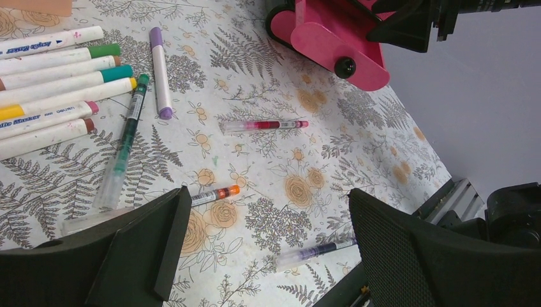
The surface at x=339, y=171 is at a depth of 0.397 metres.
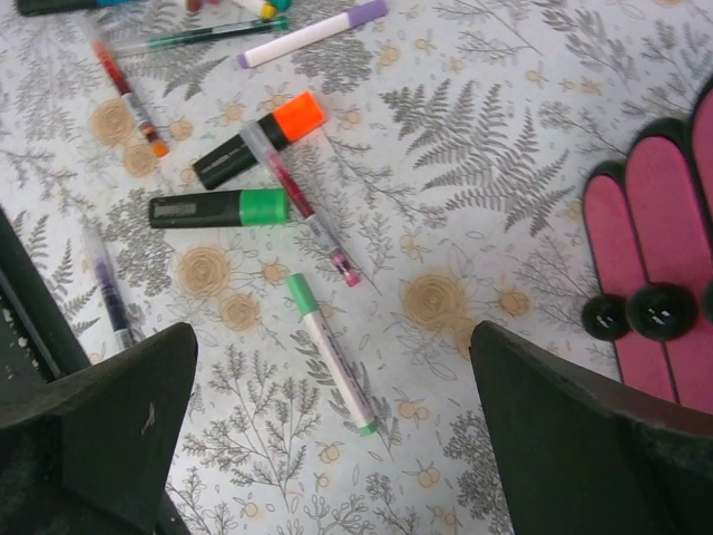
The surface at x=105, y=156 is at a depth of 0.376 metres.
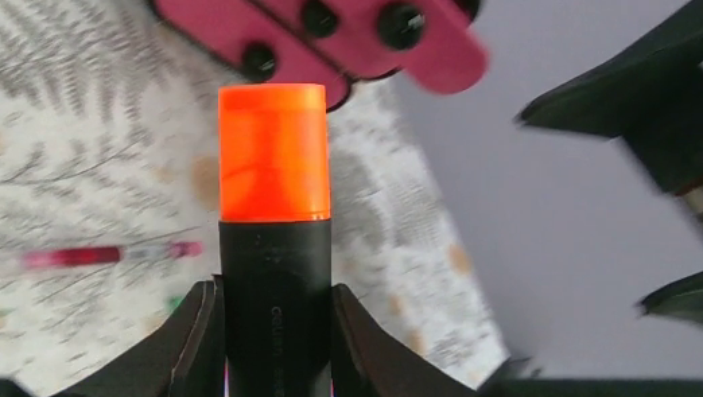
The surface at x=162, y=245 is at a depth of 0.330 metres.
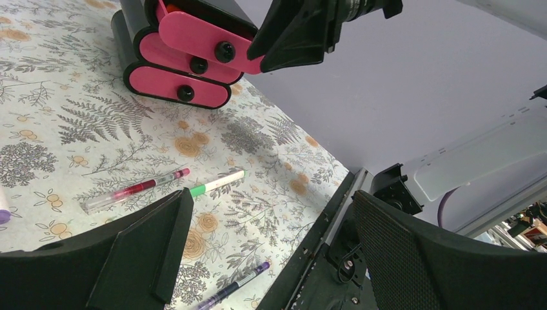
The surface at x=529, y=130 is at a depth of 0.336 metres.
